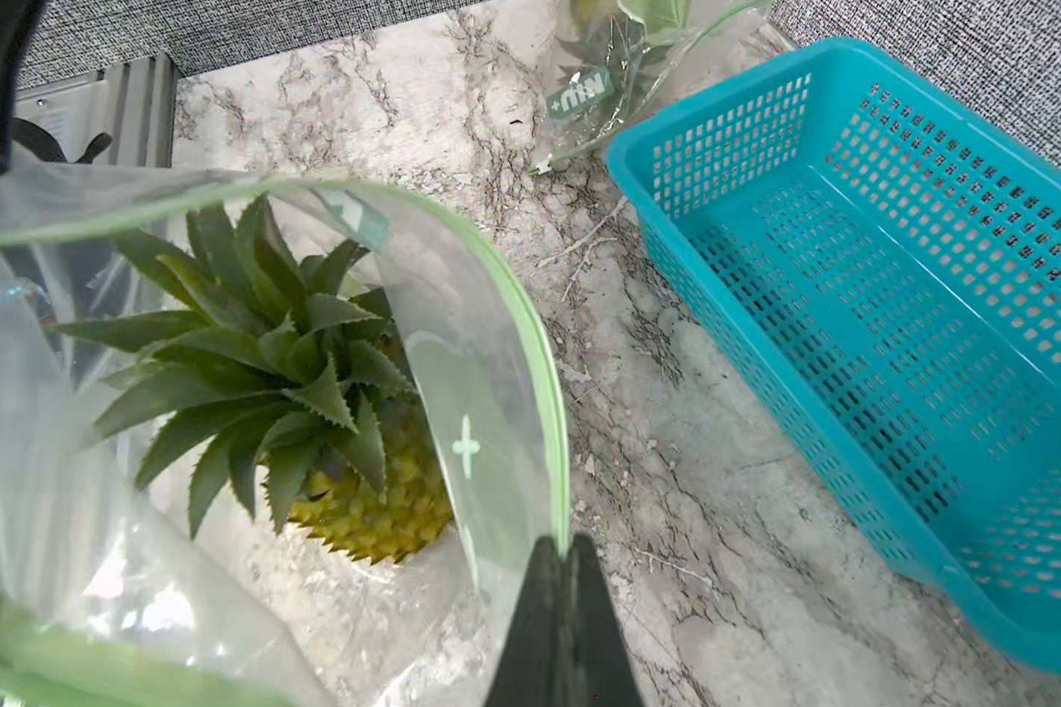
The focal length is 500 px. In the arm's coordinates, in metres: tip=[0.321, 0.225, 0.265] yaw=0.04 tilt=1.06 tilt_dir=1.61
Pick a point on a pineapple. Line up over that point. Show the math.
Pineapple: at (274, 367)
Spot straight below the gripper: (566, 624)
Offset right in the image ≈ -0.097 m
Offset up in the image ≈ 0.059 m
Image right, in the arm's axes = (cos(yaw), sin(yaw)) = (cos(0.04), sin(0.04)) = (0.999, 0.040)
Image up, in the arm's axes = (-sin(yaw), cos(yaw)) = (-0.040, 0.999)
Move = offset right × image right + offset up × image up = -0.097 × (0.999, 0.040) + 0.059 × (-0.040, 0.999) = (-0.099, 0.055) m
Goal = tip + move = (0.321, 0.225) + (-0.099, 0.055) = (0.222, 0.280) m
Length of the move = √((-0.099)² + 0.055²) = 0.113 m
Lined up before moving (within 0.02 m)? 0.113 ≥ 0.02, so no
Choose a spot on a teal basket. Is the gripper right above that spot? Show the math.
Teal basket: at (1023, 385)
Spot straight below the gripper: (566, 624)
Offset right in the image ≈ 0.343 m
Offset up in the image ≈ 0.142 m
Image right, in the arm's axes = (cos(yaw), sin(yaw)) = (cos(0.04), sin(0.04)) = (0.999, 0.040)
Image up, in the arm's axes = (-sin(yaw), cos(yaw)) = (-0.040, 0.999)
Move = offset right × image right + offset up × image up = 0.343 × (0.999, 0.040) + 0.142 × (-0.040, 0.999) = (0.337, 0.156) m
Goal = tip + move = (0.321, 0.225) + (0.337, 0.156) = (0.658, 0.381) m
Length of the move = √(0.337² + 0.156²) = 0.371 m
Lined up (within 0.02 m)? 0.371 ≥ 0.02, so no
